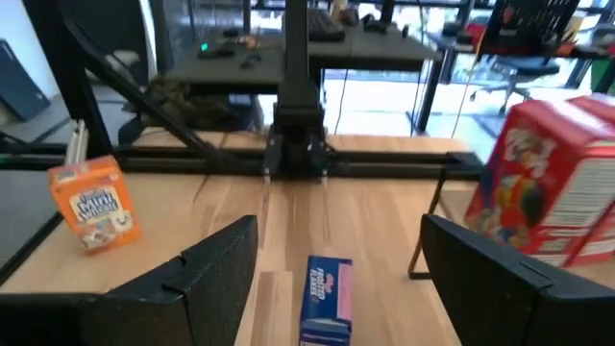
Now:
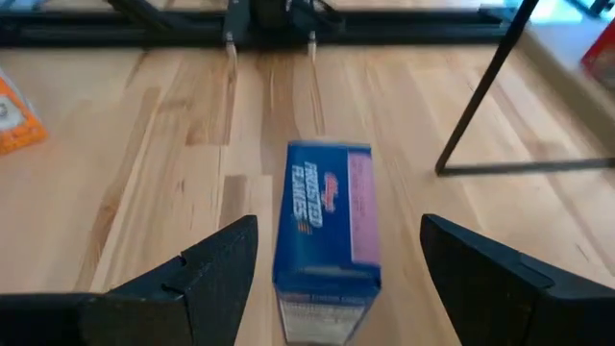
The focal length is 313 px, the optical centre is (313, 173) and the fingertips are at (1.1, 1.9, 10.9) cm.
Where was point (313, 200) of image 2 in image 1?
[320, 287]
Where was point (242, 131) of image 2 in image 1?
[273, 238]
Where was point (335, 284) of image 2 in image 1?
[328, 329]
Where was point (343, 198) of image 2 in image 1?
[335, 286]
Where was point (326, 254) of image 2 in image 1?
[325, 312]
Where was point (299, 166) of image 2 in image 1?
[314, 270]
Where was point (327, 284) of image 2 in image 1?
[324, 329]
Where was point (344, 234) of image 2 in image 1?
[334, 303]
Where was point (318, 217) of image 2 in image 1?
[322, 295]
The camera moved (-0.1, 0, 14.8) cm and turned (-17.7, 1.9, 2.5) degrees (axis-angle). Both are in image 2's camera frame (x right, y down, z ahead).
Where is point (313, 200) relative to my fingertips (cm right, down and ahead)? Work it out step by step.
Same point in image 1: (320, 287)
Lens distortion: small, but there's too little parallax to triangulate reliably
Estimated depth: about 13.1 cm
Right of the camera = (x - centre x) * depth / focal length = (313 - 313) * 13.1 / 313 = 0.0 cm
Down from the camera = (y - centre y) * depth / focal length = (200 - 173) * 13.1 / 313 = 1.1 cm
Offset = (right, down, depth) - fingertips = (0.0, 1.1, 13.1) - (1.1, 1.9, 10.9) = (-1.1, -0.8, 2.2) cm
Between the fingers? no
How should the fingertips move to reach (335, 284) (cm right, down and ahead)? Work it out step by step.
Same point in image 1: (328, 329)
Lens distortion: small
Without the rotation = (328, 329) rotated by (17.7, -1.9, -2.5) degrees = (321, 221)
Disparity in y = 221 - 284 = -63 px
Pixels from centre = 221 - 173 = 48 px
Depth = (focal length * move down - pixels from centre * move ahead) / disparity = (313 * 0 - 48 * 14.8) / (-63) = (0 - 710.4) / (-63) = -710.4 / (-63) = 11.3 cm
Right of the camera = (x - centre x) * depth / focal length = (335 - 313) * 11.3 / 313 = 0.8 cm
Down from the camera = (y - centre y) * depth / focal length = (284 - 173) * 11.3 / 313 = 4.0 cm
Offset = (right, down, depth) - fingertips = (0.8, 4.0, 11.3) - (1.1, 1.9, 10.9) = (-0.3, 2.1, 0.4) cm
Between the fingers? no
